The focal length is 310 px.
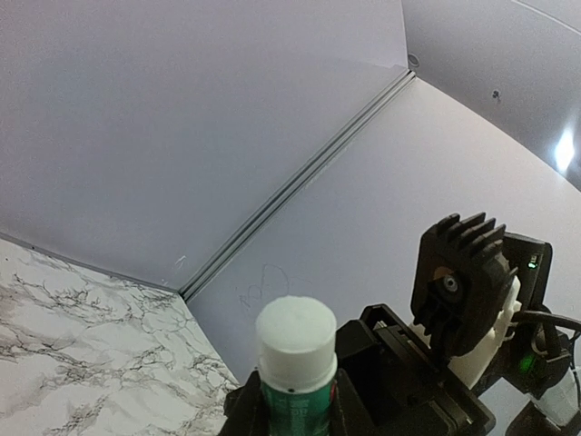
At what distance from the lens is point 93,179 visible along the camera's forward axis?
0.447 m

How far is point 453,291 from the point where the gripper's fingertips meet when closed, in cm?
6.7

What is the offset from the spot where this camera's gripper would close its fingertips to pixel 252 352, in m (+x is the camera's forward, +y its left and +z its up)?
(0.621, 0.109, -0.267)

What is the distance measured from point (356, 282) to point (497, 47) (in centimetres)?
190.8

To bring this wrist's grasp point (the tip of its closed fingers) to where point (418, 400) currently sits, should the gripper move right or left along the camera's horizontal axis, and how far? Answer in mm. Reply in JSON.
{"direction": "right", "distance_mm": 58}

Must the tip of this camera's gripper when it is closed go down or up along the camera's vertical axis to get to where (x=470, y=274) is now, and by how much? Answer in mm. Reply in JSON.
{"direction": "up", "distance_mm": 35}

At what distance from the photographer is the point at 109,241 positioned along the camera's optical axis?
54.5cm

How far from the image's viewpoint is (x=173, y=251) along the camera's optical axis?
0.696 m

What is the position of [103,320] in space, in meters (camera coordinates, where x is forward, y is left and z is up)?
(0.437, 0.328, -0.164)

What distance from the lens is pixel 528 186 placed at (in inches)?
24.42

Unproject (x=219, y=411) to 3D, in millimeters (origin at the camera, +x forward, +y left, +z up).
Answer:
(483, 142, -346)

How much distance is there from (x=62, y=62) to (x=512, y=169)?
952 mm

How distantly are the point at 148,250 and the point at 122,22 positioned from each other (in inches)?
18.76

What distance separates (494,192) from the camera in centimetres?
65.0

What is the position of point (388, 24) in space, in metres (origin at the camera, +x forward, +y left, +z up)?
(0.657, -0.239, 0.519)

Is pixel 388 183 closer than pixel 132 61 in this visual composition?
No

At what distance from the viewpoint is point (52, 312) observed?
34.3cm

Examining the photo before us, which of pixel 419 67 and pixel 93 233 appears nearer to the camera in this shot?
pixel 93 233

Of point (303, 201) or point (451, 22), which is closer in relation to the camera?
point (303, 201)

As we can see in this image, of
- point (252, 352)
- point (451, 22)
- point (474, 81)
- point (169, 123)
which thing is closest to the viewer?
point (169, 123)

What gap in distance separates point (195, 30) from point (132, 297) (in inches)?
20.46

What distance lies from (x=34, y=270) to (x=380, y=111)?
911 millimetres

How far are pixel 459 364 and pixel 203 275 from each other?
75.4cm

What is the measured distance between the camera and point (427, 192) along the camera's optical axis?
0.712 meters

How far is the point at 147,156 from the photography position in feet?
1.642

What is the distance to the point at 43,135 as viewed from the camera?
339 mm

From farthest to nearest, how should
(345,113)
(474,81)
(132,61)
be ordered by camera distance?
1. (474,81)
2. (345,113)
3. (132,61)
